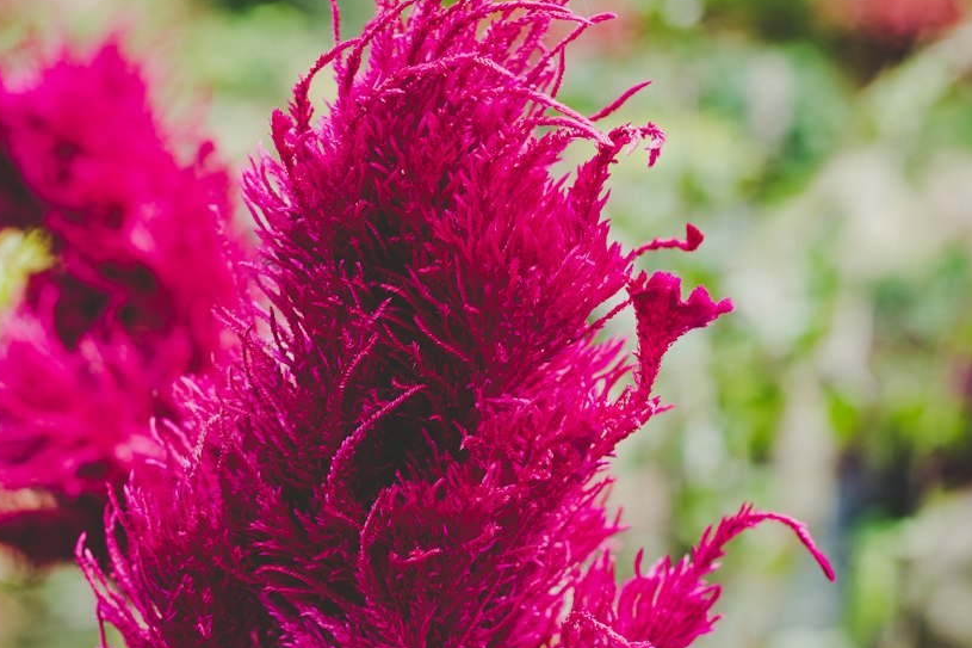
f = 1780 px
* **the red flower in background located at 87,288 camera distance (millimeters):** 367
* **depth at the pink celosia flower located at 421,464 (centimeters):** 27.8
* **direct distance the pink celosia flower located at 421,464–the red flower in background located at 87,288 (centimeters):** 11.8
